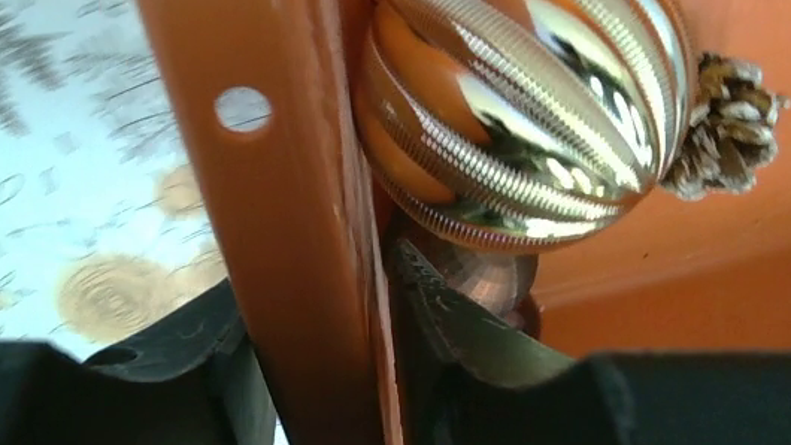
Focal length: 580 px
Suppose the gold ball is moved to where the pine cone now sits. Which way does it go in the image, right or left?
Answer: right
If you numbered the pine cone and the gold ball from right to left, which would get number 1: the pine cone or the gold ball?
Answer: the pine cone
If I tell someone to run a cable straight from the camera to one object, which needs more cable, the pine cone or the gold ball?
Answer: the pine cone
